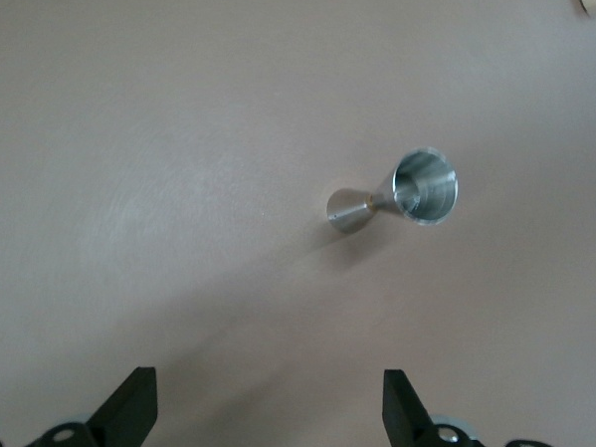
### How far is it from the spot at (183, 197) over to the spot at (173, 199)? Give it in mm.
8 mm

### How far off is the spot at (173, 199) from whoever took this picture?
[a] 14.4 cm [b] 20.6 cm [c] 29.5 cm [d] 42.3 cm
[c]

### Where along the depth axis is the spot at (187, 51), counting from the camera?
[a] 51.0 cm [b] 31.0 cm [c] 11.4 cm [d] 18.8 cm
[b]

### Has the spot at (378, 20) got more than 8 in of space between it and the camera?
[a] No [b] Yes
[b]

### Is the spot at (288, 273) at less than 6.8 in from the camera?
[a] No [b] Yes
[a]

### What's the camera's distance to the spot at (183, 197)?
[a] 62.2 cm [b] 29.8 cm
[b]

